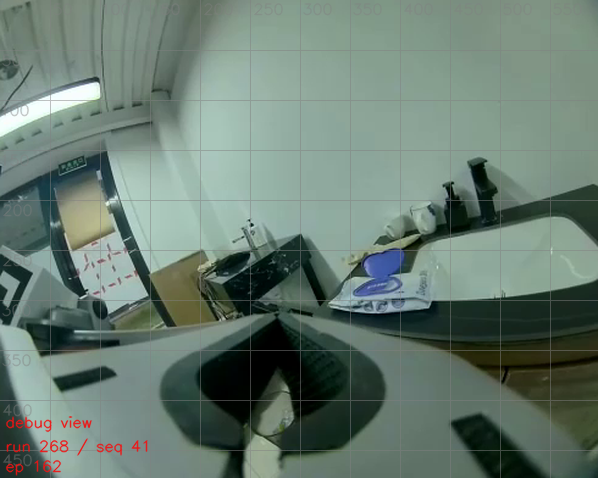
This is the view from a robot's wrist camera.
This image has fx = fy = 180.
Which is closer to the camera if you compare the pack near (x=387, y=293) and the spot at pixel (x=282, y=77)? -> pack near (x=387, y=293)
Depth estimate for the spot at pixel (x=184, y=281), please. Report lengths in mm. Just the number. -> 1634
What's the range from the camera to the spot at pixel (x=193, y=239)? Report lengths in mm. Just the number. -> 1800
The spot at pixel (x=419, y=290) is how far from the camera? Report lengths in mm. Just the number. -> 312
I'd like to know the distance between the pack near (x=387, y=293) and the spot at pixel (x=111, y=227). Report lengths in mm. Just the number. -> 2492
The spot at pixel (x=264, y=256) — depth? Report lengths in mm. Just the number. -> 848
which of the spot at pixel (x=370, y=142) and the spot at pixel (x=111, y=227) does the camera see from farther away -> spot at pixel (x=111, y=227)
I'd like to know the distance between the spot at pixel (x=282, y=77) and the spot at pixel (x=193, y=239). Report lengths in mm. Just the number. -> 1739
